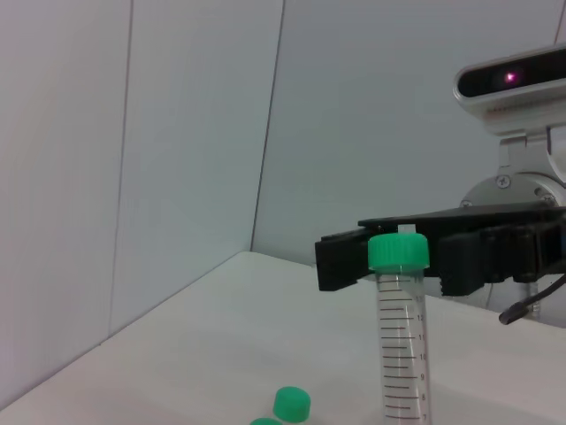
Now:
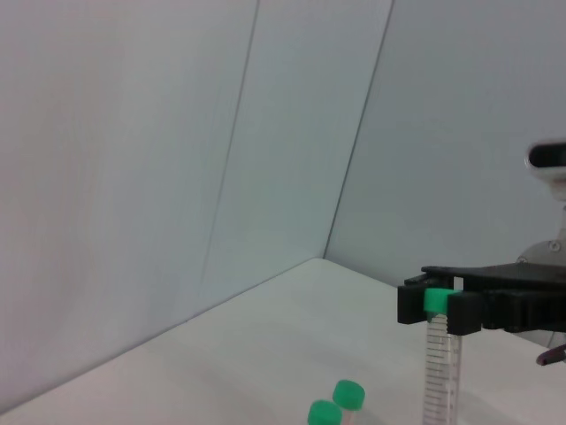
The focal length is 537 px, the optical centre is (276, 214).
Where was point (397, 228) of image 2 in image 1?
[323, 209]
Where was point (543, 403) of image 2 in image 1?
[494, 368]
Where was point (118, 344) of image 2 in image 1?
[13, 386]
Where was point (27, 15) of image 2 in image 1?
out of view
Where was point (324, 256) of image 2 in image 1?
[250, 248]
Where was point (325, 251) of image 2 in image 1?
[252, 244]
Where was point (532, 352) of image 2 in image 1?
[473, 317]
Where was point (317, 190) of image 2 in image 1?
[234, 179]
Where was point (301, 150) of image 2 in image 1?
[208, 135]
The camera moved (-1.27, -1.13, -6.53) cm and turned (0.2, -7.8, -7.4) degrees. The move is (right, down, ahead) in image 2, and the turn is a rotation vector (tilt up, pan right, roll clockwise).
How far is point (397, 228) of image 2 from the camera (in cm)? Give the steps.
In image 1: (323, 209)
Lens distortion: small
With the camera's turn undone = (323, 209) rotated by (-0.2, 7.8, 7.4) degrees = (398, 222)
Parallax in y = 222 - 228 = -6 px, too small to triangulate
Estimated depth: about 88.0 cm
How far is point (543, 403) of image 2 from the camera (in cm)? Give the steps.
In image 1: (494, 368)
Lens distortion: small
With the camera's turn undone = (494, 368) rotated by (-0.2, 7.8, 7.4) degrees = (561, 414)
Parallax in x = 561 - 543 = 18 px
Pixels from centre = 561 - 276 = 285 px
Depth = (focal length * move right - pixels from centre * move ahead) / parallax = (537 * (-1.27) - 285 * (-6.53)) / 18 = (-681.99 - (-1861.05)) / 18 = 1179.06 / 18 = 65.5 cm
